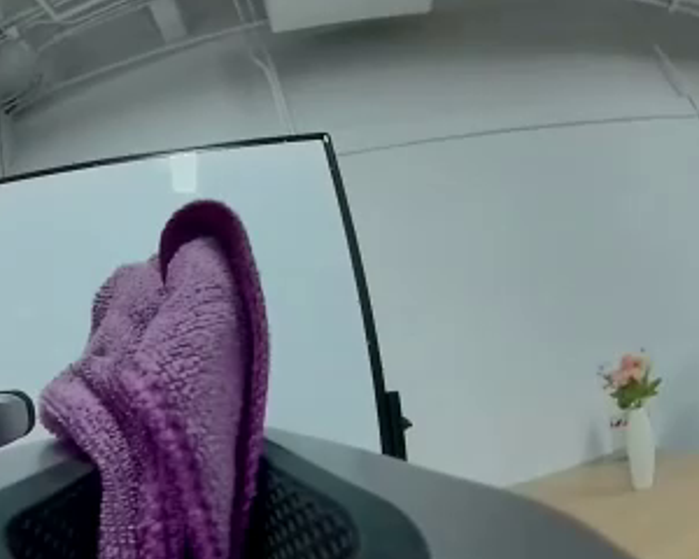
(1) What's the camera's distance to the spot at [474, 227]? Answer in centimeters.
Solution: 152.7 centimeters
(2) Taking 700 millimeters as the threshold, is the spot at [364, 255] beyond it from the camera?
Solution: yes
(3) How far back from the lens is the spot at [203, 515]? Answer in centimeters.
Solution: 6.2 centimeters
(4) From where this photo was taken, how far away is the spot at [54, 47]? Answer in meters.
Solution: 1.343 meters
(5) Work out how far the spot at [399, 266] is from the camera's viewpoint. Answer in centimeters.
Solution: 145.6 centimeters
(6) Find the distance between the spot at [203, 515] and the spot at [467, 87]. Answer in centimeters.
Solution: 209.5 centimeters
